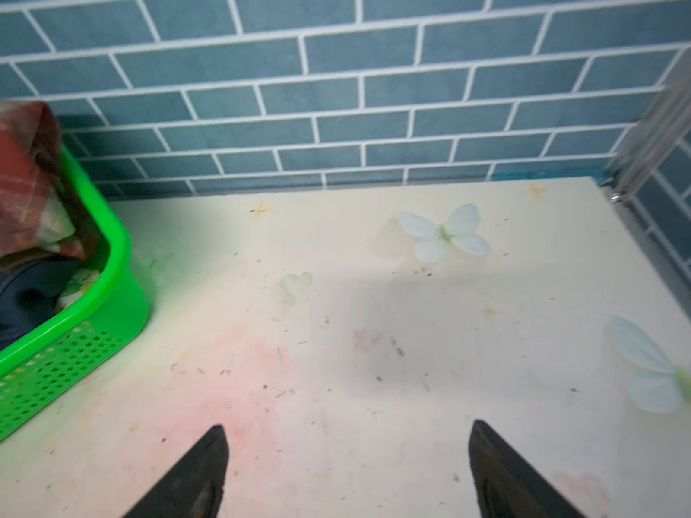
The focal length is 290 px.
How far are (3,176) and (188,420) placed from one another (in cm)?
25.9

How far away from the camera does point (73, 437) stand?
26.0 centimetres

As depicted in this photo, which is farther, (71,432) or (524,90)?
(524,90)

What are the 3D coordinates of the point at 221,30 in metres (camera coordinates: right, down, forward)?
(-0.130, -0.225, 0.314)

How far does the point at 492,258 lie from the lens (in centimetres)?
33.9

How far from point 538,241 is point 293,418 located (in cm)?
32.9

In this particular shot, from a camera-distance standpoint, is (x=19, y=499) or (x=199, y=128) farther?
(x=199, y=128)

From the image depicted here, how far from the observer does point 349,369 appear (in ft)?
0.911

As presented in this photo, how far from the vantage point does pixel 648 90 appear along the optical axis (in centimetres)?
34.8

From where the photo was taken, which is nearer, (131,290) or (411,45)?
(131,290)

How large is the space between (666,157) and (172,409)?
0.632m

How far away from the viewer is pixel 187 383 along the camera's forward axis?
28.1 cm

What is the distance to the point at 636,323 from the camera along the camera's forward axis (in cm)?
28.5

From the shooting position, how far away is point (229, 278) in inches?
13.81

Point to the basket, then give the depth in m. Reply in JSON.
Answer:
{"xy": [115, 251], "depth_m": 0.257}

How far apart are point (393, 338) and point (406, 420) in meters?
0.071

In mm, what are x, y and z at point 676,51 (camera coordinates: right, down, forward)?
(349, -206, 318)

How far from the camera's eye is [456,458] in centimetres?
23.0
